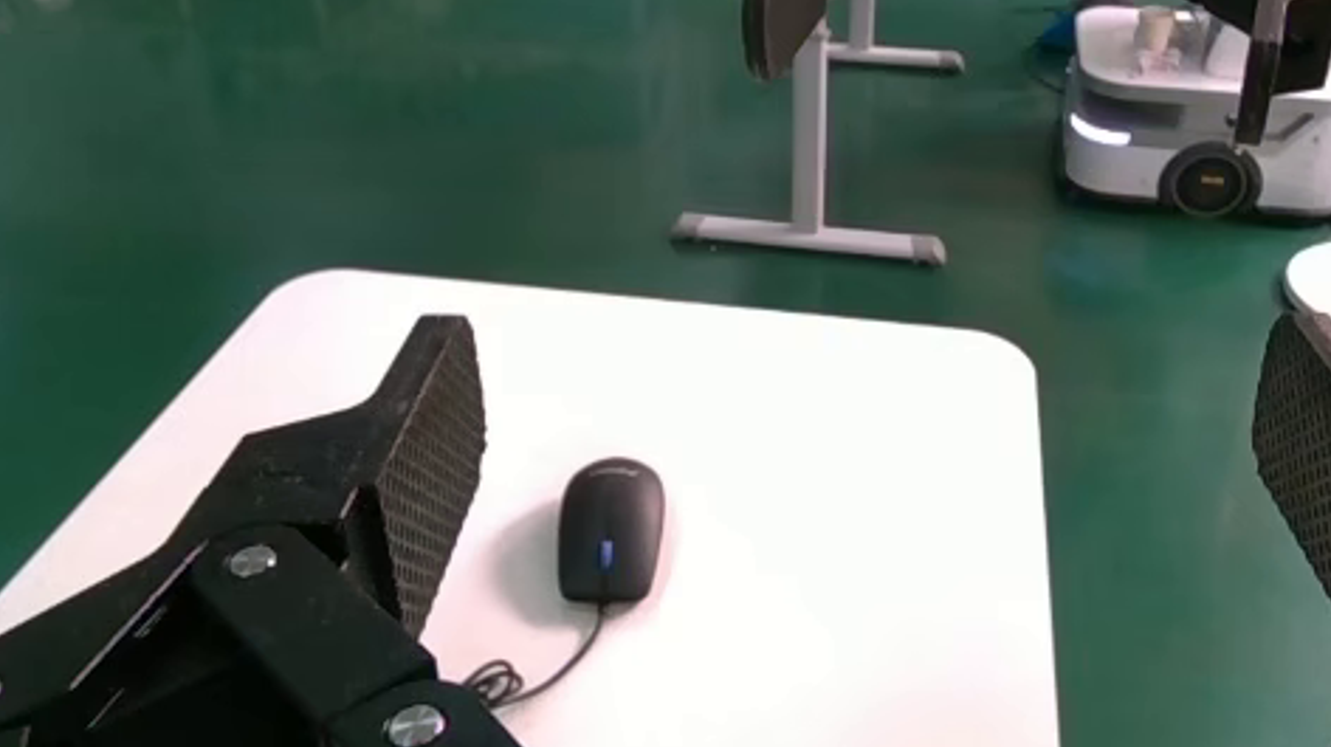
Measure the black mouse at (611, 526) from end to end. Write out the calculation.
True size ≈ 8.0 cm
Endpoints: (611, 460), (611, 604)
Size in the image = 604 - 460 = 144 px
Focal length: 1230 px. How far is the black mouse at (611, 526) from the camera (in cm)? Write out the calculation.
Depth = focal length * true size / size in the image = 1230 * 8.0 / 144 = 68.3 cm
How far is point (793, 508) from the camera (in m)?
0.77
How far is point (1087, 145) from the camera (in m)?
2.72
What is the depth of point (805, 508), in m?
0.77
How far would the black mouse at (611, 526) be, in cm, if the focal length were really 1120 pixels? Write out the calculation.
Depth = focal length * true size / size in the image = 1120 * 8.0 / 144 = 62.2 cm
